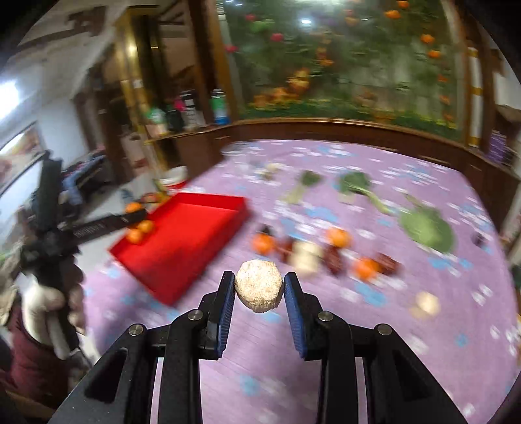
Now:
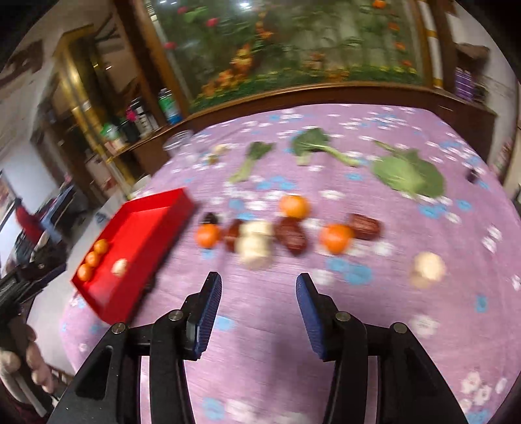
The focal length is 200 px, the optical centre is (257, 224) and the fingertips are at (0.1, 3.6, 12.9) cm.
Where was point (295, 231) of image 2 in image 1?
[336, 257]
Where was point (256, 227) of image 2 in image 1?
[308, 247]
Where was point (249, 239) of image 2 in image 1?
[301, 256]
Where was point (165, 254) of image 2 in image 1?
[218, 250]
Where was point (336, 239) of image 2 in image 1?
[364, 270]
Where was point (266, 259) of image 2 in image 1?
[312, 274]
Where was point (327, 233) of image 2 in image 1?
[359, 263]
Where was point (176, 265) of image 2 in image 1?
[229, 262]
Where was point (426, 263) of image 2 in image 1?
[426, 300]
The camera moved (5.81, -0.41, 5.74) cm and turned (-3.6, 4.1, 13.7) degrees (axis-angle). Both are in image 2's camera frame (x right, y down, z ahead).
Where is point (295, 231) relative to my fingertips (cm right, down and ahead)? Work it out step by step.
Same point in image 1: (336, 257)
Lens distortion: too large to triangulate
Estimated depth: about 21.1 cm
Right of the camera = (x - centre x) * depth / focal length = (295 - 257) * 21.1 / 200 = 4.0 cm
Down from the camera = (y - centre y) * depth / focal length = (231 - 224) * 21.1 / 200 = 0.7 cm
Offset = (right, down, depth) - fingertips = (4.0, 0.7, 21.1) - (0.1, 3.6, 12.9) = (3.9, -2.9, 8.2) cm
Between the fingers? no
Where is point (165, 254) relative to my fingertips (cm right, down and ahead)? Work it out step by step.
Same point in image 1: (218, 250)
Lens distortion: too large to triangulate
Estimated depth: about 28.3 cm
Right of the camera: about -14.2 cm
Down from the camera: about 4.5 cm
Offset = (right, down, depth) - fingertips = (-14.2, 4.5, 28.3) - (0.1, 3.6, 12.9) = (-14.3, 0.9, 15.4) cm
Between the fingers? no
